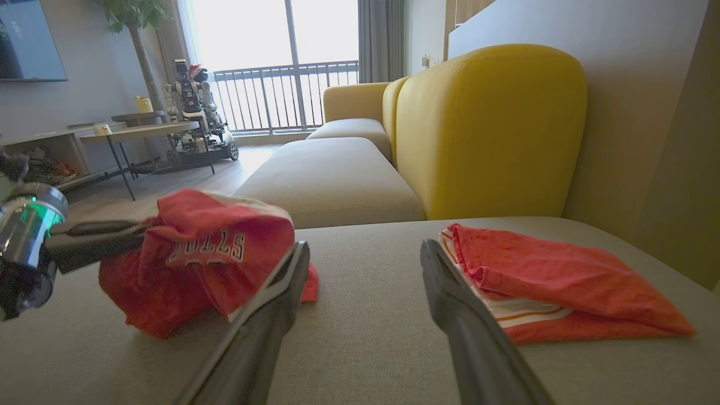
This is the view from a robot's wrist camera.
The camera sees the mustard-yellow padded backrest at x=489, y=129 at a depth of 59.7 centimeters.
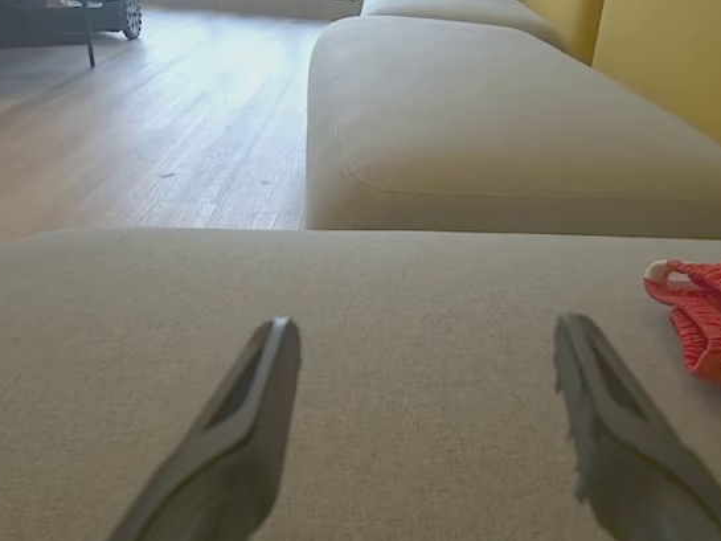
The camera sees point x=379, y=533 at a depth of 24.7 centimeters.
